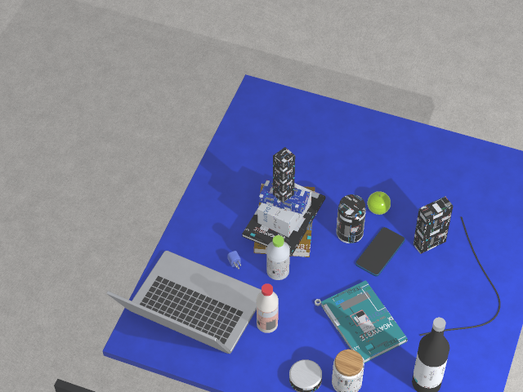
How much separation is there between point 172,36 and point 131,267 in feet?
3.86

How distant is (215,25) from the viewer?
5202mm

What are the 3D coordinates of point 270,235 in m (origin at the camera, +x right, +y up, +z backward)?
(0.024, -0.111, -3.408)

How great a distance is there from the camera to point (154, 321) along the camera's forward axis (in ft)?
10.76

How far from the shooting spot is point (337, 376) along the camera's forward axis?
3086mm

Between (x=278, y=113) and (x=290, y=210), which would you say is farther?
(x=278, y=113)

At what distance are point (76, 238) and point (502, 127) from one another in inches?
68.14

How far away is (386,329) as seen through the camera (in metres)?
3.25

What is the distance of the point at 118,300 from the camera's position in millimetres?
3165

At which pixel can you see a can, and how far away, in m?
(305,376), 3.145 m

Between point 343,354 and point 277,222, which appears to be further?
point 277,222

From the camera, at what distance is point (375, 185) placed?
355.7cm

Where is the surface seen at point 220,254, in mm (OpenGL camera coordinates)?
(-116, -164, -3415)

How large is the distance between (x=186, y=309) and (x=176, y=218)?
0.31m

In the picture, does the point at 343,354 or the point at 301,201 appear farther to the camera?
the point at 301,201

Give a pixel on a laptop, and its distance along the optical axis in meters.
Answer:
[194, 301], 3.308 meters

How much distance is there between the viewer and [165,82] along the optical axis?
500.7cm

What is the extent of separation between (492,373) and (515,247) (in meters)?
0.41

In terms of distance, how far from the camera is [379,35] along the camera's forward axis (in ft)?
16.93
